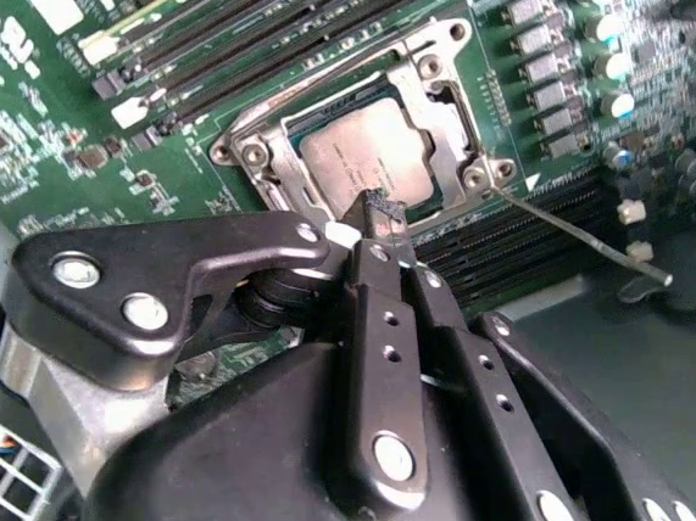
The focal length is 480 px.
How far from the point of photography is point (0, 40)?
157mm

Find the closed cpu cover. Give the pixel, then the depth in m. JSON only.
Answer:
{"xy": [456, 96], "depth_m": 0.171}

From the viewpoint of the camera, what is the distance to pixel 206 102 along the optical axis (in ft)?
0.55

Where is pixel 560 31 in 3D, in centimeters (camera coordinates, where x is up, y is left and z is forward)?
(7.9, -7.3, 16.4)

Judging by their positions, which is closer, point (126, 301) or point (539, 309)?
point (126, 301)

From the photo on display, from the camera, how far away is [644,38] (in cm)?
16.7

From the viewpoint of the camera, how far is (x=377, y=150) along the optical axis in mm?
174

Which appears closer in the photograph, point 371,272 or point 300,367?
point 300,367

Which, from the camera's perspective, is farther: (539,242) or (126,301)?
(539,242)

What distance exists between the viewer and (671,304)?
7.42 inches

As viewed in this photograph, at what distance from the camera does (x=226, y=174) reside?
0.19m

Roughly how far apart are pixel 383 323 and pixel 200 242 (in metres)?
0.04

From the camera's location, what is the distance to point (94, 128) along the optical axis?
17.3 cm

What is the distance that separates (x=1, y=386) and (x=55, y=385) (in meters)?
0.02

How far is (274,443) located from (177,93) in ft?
0.46

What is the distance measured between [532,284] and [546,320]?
0.02 metres

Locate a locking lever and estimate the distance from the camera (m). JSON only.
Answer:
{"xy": [608, 252], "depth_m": 0.145}

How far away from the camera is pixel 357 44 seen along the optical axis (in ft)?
0.53

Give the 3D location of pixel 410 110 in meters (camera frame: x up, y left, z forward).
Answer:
(0.052, -0.021, 0.166)
